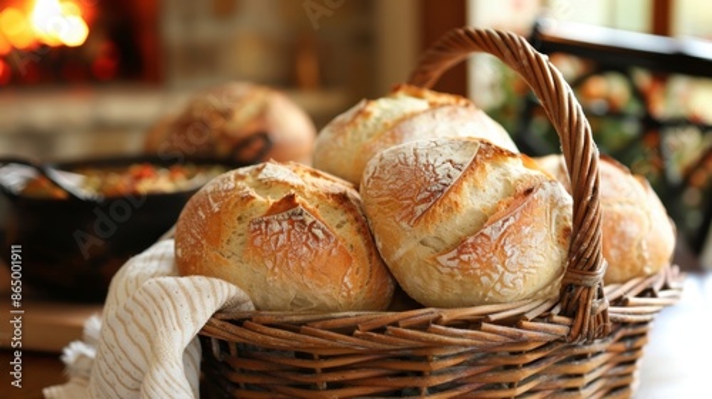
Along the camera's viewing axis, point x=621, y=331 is 930mm out.
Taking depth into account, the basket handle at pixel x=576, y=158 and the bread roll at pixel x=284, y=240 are 175mm apart.
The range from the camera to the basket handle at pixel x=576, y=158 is 865mm.
